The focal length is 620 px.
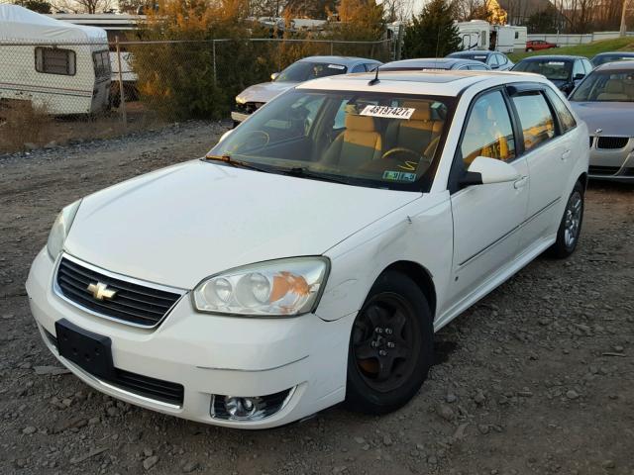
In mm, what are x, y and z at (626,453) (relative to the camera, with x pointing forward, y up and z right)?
(2867, -1005, 1438)

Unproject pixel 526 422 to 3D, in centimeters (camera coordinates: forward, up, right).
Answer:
(313, -94, 106)

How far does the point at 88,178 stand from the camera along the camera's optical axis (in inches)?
336

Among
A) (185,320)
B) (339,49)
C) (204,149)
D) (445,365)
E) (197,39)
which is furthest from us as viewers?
(339,49)

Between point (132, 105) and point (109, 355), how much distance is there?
1428 centimetres

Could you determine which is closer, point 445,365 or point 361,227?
point 361,227

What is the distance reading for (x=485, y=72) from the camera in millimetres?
4531

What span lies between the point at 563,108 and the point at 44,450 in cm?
459

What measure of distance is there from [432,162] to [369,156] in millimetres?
394

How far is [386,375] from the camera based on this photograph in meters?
3.13

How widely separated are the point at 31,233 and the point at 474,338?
4.32 meters

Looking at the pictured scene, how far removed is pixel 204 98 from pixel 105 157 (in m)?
5.24

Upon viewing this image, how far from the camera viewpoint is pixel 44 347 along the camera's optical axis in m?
3.73

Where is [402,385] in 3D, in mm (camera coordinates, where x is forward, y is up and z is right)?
(3133, -752, 435)

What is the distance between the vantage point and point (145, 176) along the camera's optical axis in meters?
3.84

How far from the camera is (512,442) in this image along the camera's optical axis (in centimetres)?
295

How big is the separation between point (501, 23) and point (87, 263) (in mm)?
81734

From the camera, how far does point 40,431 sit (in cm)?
297

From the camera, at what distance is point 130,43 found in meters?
13.3

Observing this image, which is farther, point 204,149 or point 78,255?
point 204,149

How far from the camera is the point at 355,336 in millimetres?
2918

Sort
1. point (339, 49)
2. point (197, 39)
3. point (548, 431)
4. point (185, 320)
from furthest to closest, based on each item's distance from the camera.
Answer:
point (339, 49) → point (197, 39) → point (548, 431) → point (185, 320)

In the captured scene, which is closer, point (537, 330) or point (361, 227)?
point (361, 227)
